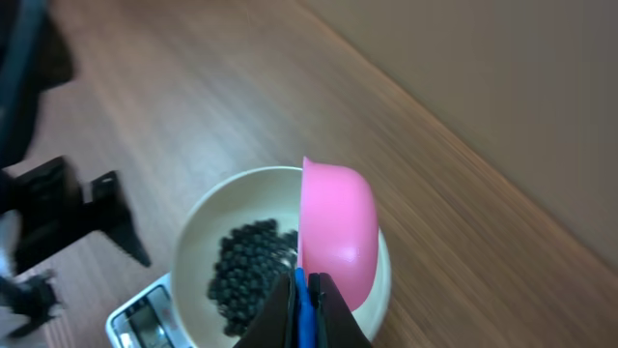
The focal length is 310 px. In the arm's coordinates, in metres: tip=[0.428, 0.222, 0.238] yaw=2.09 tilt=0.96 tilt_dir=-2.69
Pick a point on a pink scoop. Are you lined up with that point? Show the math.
Pink scoop: at (338, 240)
Spot straight below the gripper: (282, 334)
Gap right in the image ≈ 0.014 m
Gap up in the image ≈ 0.020 m
Image right, in the arm's axes = (cos(yaw), sin(yaw)) = (cos(2.09), sin(2.09)) = (-0.496, 0.868)
Image up, in the arm's axes = (-sin(yaw), cos(yaw)) = (-0.868, -0.496)
Move = gap right × image right + gap up × image up = 0.014 × (-0.496, 0.868) + 0.020 × (-0.868, -0.496) = (-0.024, 0.002) m
Goal = tip + move = (0.428, 0.222) + (-0.024, 0.002) = (0.404, 0.224) m
Distance to move = √((-0.024)² + 0.002²) = 0.024 m
Lined up (within 0.02 m)? 0.024 ≥ 0.02, so no
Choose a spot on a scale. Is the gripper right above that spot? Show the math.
Scale: at (142, 327)
Spot straight below the gripper: (282, 334)
Gap right in the image ≈ -0.130 m
Gap up in the image ≈ 0.003 m
Image right, in the arm's axes = (cos(yaw), sin(yaw)) = (cos(2.09), sin(2.09)) = (-0.496, 0.868)
Image up, in the arm's axes = (-sin(yaw), cos(yaw)) = (-0.868, -0.496)
Move = gap right × image right + gap up × image up = -0.130 × (-0.496, 0.868) + 0.003 × (-0.868, -0.496) = (0.062, -0.114) m
Goal = tip + move = (0.428, 0.222) + (0.062, -0.114) = (0.490, 0.108) m
Distance to move = √(0.062² + (-0.114)²) = 0.130 m
Lined up (within 0.02 m)? 0.130 ≥ 0.02, so no
